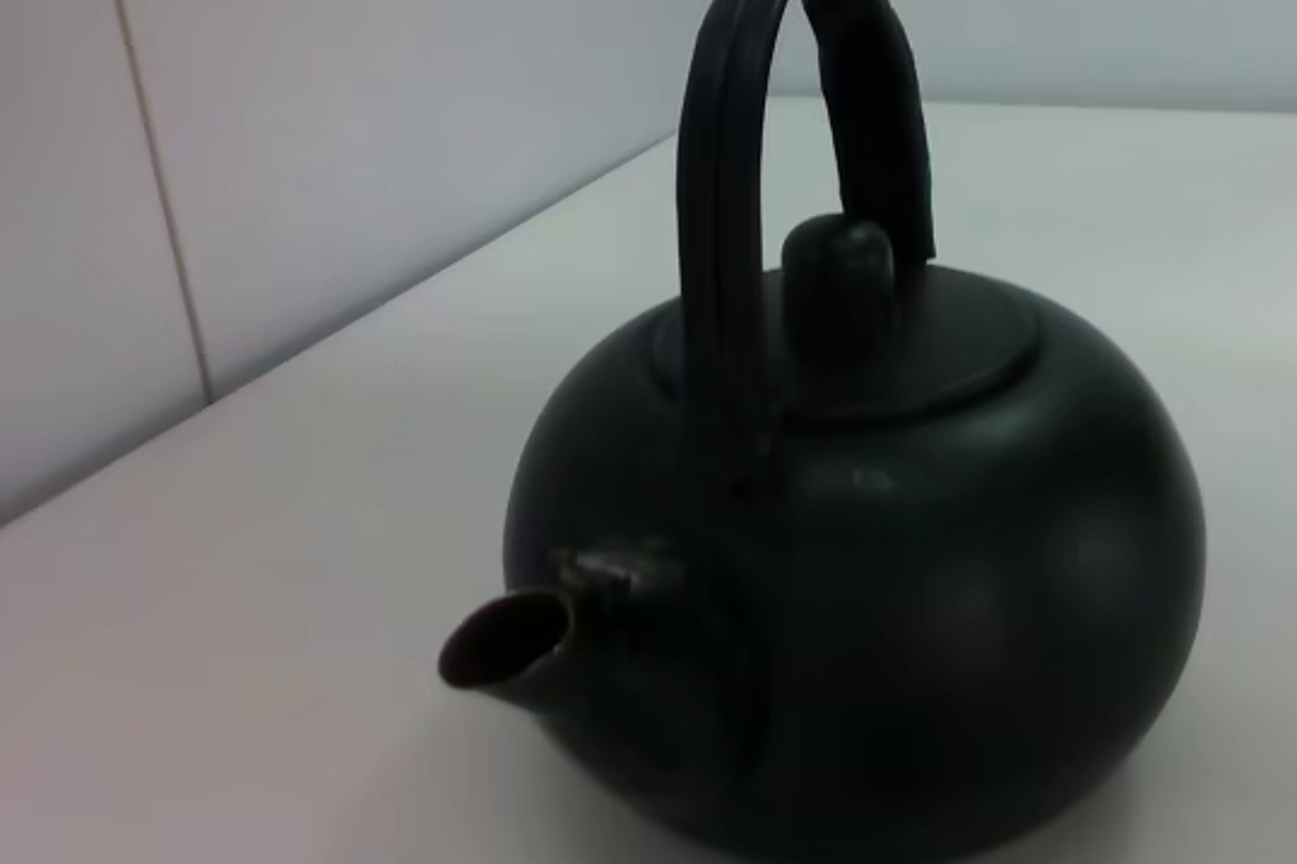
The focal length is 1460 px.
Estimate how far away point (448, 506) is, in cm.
40.9
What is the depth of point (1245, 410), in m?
0.425
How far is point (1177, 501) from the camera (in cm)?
26.6
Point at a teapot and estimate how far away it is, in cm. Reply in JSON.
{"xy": [867, 631], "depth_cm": 23.0}
